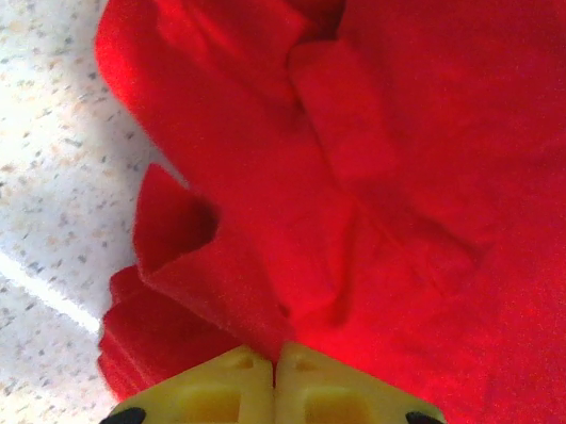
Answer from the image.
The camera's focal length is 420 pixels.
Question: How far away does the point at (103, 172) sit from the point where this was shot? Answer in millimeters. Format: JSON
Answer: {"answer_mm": 164}

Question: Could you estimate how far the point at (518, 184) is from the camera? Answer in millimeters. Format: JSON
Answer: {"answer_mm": 239}

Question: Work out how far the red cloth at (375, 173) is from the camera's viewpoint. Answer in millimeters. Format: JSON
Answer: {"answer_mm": 199}

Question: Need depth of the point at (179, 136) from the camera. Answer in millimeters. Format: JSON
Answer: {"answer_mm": 156}

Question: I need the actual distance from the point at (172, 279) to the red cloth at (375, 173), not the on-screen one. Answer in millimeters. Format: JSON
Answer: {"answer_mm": 114}

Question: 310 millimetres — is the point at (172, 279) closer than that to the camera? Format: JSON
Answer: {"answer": true}

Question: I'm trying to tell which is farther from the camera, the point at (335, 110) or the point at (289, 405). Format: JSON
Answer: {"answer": "point at (335, 110)"}

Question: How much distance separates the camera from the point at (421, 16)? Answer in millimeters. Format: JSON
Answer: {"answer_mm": 187}

